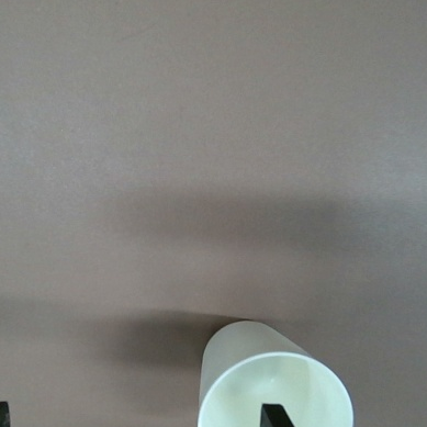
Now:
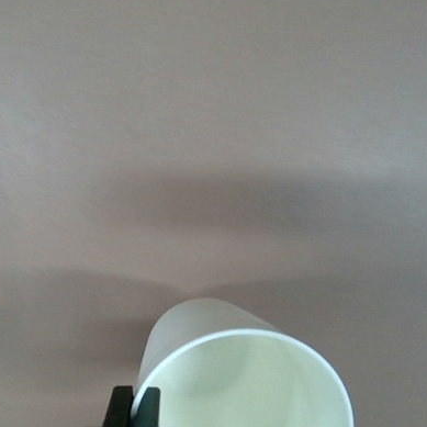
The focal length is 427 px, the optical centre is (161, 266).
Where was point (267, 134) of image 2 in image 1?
[410, 182]
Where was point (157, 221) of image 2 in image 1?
[309, 253]
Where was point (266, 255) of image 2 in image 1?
[400, 286]
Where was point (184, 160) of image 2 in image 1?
[337, 203]
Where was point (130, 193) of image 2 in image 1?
[288, 229]
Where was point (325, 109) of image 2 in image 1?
out of view
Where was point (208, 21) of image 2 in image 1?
[367, 87]
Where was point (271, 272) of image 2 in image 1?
[403, 301]
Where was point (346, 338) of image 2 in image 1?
out of view
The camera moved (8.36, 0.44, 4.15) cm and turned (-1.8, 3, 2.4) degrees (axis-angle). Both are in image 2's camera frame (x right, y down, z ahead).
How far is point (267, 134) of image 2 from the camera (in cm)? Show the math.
In image 1: (410, 182)
Lens distortion: small
Without the rotation = (410, 182) rotated by (1.8, -3, -2.4) degrees = (379, 161)
Disparity in x = 379 - 267 = 112 px
Pixels from centre = 379 - 161 = 218 px
Depth = (focal length · move right - pixels from centre · move ahead) / disparity = (427 · 8.36 - 218 · 4.15) / 112 = (3569.72 - 904.7) / 112 = 2665.02 / 112 = 23.8 cm
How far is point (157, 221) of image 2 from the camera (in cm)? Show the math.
In image 1: (309, 253)
Lens distortion: small
Without the rotation = (309, 253) rotated by (1.8, -3, -2.4) degrees = (284, 234)
Disparity in x = 284 - 157 = 127 px
Pixels from centre = 284 - 161 = 123 px
Depth = (focal length · move right - pixels from centre · move ahead) / disparity = (427 · 8.36 - 123 · 4.15) / 127 = (3569.72 - 510.45) / 127 = 3059.27 / 127 = 24.1 cm
